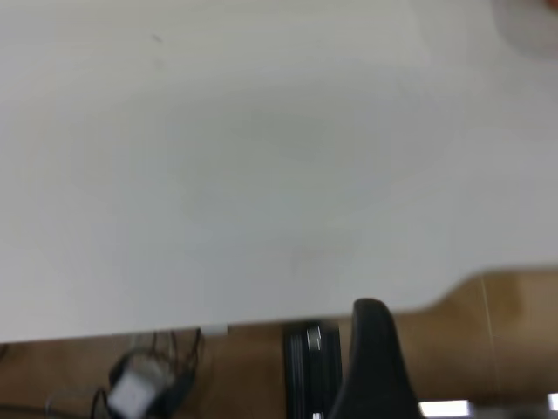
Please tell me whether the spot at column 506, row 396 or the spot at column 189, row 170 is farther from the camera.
The spot at column 506, row 396

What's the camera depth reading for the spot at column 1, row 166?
16.9 in

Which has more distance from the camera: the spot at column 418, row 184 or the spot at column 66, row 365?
The spot at column 66, row 365

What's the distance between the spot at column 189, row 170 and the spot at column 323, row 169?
4.2 in

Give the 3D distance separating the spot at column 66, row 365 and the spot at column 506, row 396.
38.7 in

